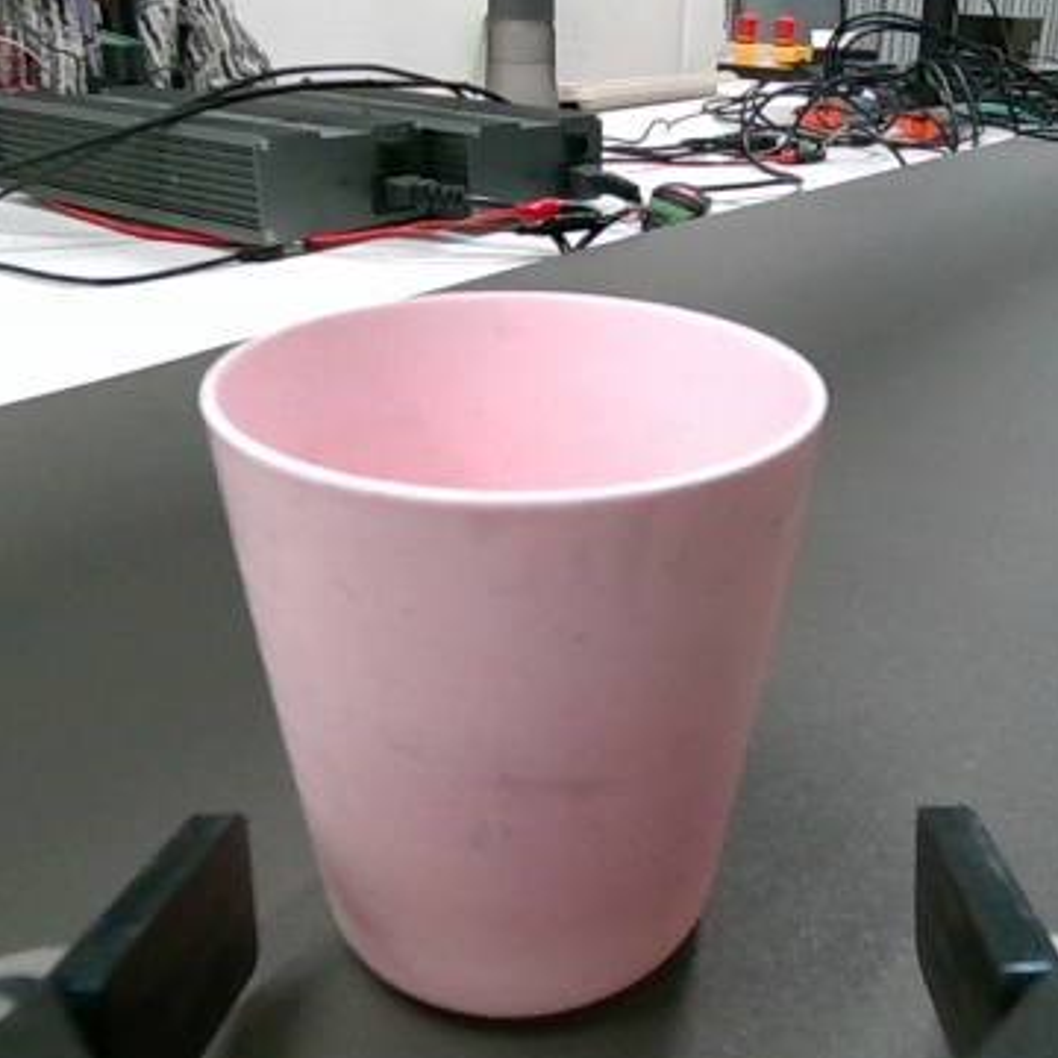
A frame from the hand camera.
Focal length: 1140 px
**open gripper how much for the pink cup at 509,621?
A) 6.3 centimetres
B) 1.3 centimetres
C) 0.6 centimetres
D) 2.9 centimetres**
A) 6.3 centimetres

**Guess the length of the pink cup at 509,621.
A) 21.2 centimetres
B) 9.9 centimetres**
B) 9.9 centimetres

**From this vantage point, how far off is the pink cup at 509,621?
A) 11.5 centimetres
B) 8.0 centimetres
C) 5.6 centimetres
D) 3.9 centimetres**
A) 11.5 centimetres

